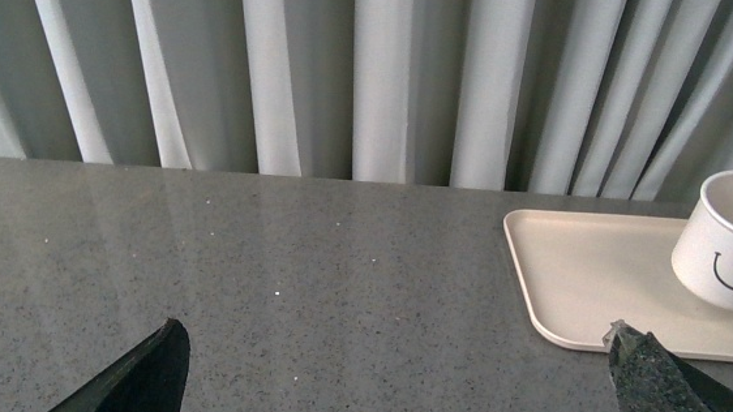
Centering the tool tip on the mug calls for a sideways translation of 28.0 centimeters to the right.
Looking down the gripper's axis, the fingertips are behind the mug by 26.0 centimeters.
